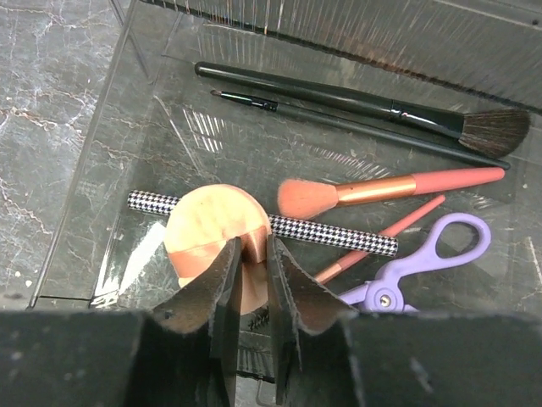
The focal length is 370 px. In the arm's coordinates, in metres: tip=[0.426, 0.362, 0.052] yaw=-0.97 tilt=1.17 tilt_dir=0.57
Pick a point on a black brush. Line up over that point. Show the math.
Black brush: pixel (490, 131)
Going straight down, the gripper lands at: (254, 245)
Error right in the image ≈ 0.123 m
Error up in the image ≈ 0.063 m
Image right, in the arm's axes = (cos(yaw), sin(yaw)) = (cos(-0.97), sin(-0.97)) = (0.565, -0.825)
Image up, in the arm's axes = (-sin(yaw), cos(yaw)) = (0.825, 0.565)
Move = error right · image right + error up · image up = 0.123 · (0.565, -0.825) + 0.063 · (0.825, 0.565) = (0.121, -0.066) m
Target = tip + move = (0.426, 0.362) + (0.121, -0.066) = (0.547, 0.296) m
Length of the move = √(0.121² + (-0.066)²) = 0.138 m
Lined up to begin with (within 0.02 m)? 0.138 ≥ 0.02, so no
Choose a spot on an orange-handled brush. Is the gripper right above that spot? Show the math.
Orange-handled brush: pixel (343, 263)
Going straight down, the gripper lands at: (254, 245)
Error right in the image ≈ 0.045 m
Error up in the image ≈ -0.004 m
Image right, in the arm's axes = (cos(yaw), sin(yaw)) = (cos(-0.97), sin(-0.97)) = (0.565, -0.825)
Image up, in the arm's axes = (-sin(yaw), cos(yaw)) = (0.825, 0.565)
Move = error right · image right + error up · image up = 0.045 · (0.565, -0.825) + (-0.004) · (0.825, 0.565) = (0.022, -0.039) m
Target = tip + move = (0.426, 0.362) + (0.022, -0.039) = (0.448, 0.323) m
Length of the move = √(0.022² + (-0.039)²) = 0.045 m
Lined up (within 0.02 m)? 0.045 ≥ 0.02, so no
